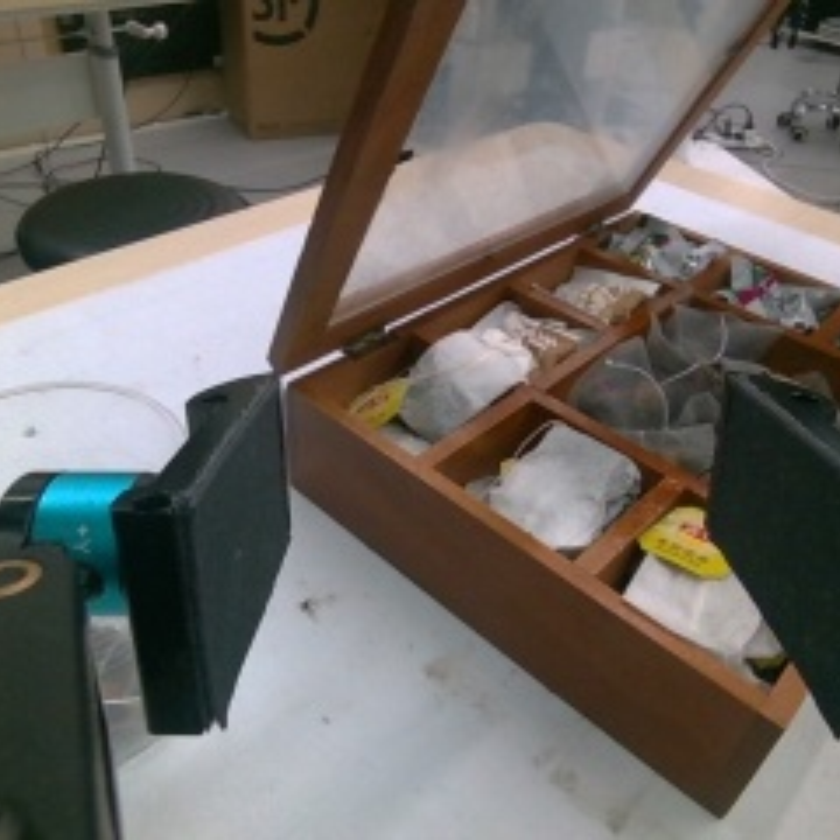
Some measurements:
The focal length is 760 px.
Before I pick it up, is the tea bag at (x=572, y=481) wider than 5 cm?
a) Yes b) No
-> b)
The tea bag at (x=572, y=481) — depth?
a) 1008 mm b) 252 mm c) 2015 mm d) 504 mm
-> b)
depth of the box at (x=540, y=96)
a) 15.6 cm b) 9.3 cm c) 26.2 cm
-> c)
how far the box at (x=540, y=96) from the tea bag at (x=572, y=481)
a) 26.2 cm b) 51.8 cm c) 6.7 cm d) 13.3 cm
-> d)
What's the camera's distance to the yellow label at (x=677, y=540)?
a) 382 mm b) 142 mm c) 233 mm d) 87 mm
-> c)
